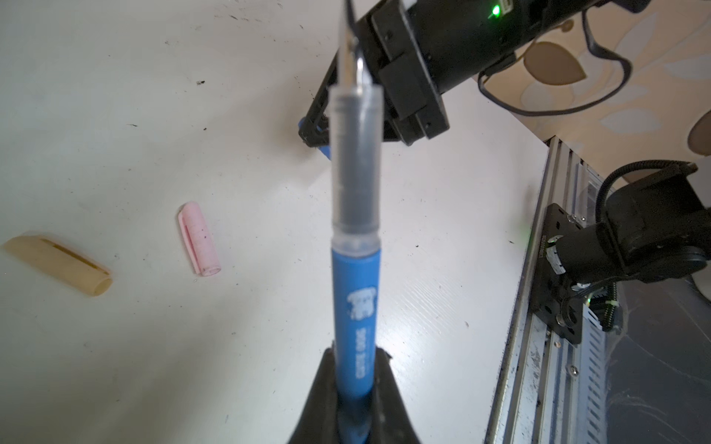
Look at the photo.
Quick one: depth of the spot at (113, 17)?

The spot at (113, 17) sits about 25.7 cm away.

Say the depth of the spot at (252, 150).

Depth: 25.2 cm.

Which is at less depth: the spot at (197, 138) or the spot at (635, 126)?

The spot at (197, 138) sits closer.

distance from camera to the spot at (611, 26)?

Approximately 40.3 cm.

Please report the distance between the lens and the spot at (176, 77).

Depth: 25.5 cm.

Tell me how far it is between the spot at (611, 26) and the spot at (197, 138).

Around 63.1 cm.

